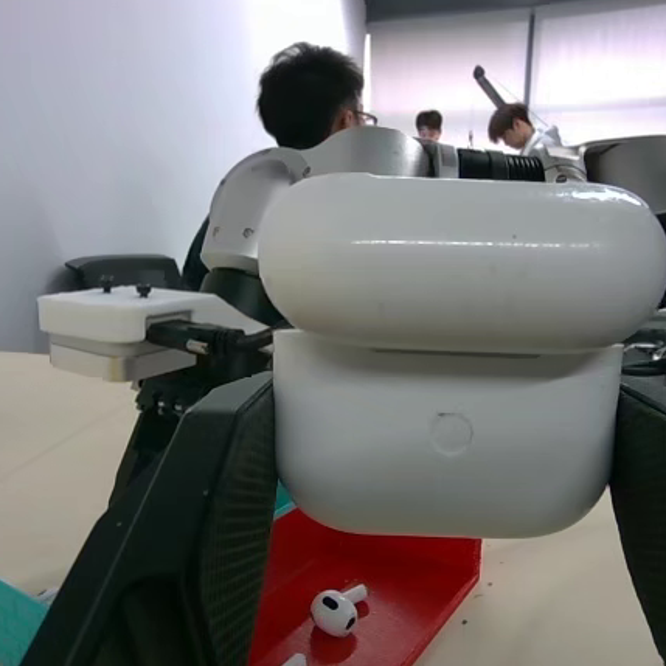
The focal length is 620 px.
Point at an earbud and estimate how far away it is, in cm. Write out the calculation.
Location: (333, 609)
Edge pixels: (315, 598), (357, 614)
Size in the image = √((357 - 315)² + (614 - 598)²) = 45 px
True size ≈ 2.0 cm
Depth = focal length · true size / size in the image = 620 · 2.0 / 45 = 27.6 cm
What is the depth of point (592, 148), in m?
0.310
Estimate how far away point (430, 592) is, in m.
0.308
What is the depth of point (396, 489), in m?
0.086
